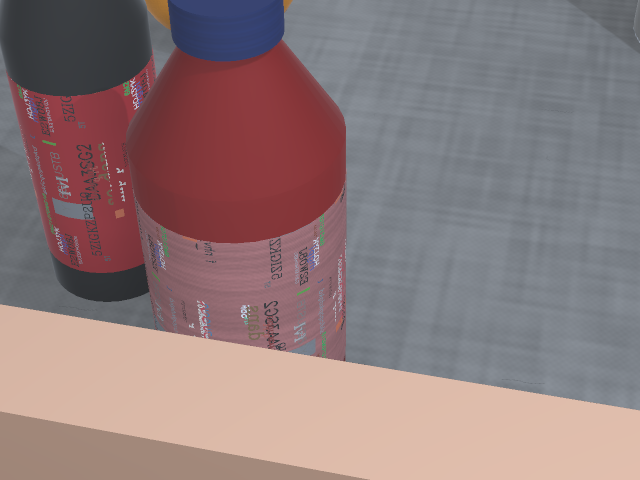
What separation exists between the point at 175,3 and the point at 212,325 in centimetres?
9.7

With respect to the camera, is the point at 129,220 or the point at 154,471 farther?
the point at 129,220

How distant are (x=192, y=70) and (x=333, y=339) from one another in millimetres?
105

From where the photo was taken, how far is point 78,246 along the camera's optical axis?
397 mm

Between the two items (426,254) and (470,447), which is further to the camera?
(426,254)

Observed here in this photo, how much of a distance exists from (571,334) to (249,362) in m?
0.26

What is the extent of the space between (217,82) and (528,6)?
32.2cm

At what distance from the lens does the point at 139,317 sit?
1.338 feet

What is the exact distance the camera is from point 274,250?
0.31m

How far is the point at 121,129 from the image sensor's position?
14.45 inches

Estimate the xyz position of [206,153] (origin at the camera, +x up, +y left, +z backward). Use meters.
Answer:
(0.023, 0.030, -0.292)

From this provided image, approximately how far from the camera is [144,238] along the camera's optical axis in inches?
12.79

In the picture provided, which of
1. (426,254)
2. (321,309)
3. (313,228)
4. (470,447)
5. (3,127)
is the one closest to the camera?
(470,447)

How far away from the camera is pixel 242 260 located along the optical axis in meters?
0.31

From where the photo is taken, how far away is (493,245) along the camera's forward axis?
43.5cm

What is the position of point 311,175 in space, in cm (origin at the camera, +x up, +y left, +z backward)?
(1.7, 0.2, -30.0)

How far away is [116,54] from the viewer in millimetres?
350
